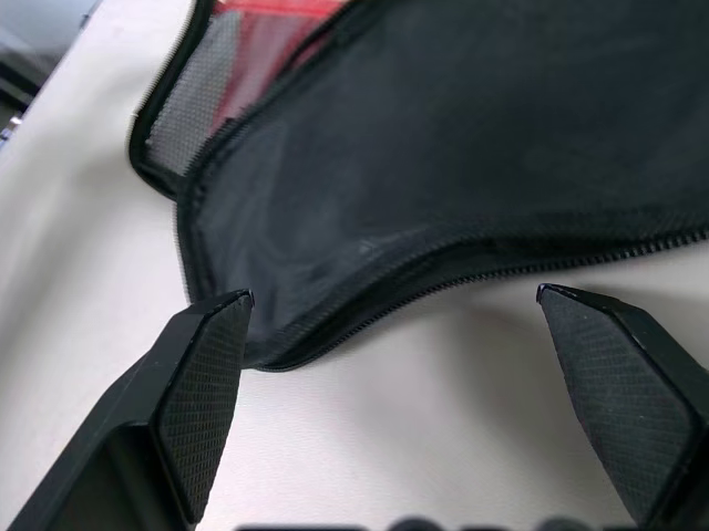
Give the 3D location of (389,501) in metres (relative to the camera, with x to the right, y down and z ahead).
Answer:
(0.011, 0.062, 0.113)

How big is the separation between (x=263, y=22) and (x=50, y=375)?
0.718ft

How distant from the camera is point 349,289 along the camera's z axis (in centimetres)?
13.3

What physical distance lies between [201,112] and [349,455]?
0.672 feet

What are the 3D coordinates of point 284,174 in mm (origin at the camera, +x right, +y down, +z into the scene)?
(-27, -39, 187)

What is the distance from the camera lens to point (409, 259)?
12.5cm

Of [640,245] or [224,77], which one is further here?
[224,77]

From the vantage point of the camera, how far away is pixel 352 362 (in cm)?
13.5

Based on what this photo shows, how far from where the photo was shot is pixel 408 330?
129mm

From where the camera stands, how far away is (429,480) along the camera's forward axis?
110 millimetres

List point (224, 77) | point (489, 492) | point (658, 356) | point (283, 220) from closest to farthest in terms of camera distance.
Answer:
1. point (658, 356)
2. point (489, 492)
3. point (283, 220)
4. point (224, 77)

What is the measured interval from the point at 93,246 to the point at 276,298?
0.525 ft

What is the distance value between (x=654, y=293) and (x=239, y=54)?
23.0cm

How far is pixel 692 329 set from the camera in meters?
0.10

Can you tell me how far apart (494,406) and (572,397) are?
0.076 ft

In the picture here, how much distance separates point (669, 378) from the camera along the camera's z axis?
0.209 ft

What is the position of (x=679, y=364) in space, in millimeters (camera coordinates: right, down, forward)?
(51, 15, 66)

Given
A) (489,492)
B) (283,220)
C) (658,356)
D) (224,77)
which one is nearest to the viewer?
(658,356)

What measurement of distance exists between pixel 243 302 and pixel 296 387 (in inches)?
2.10

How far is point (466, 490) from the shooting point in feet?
0.34

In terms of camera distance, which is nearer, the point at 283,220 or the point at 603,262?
the point at 603,262

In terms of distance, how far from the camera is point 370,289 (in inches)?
5.19

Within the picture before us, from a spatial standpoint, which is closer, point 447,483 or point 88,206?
point 447,483
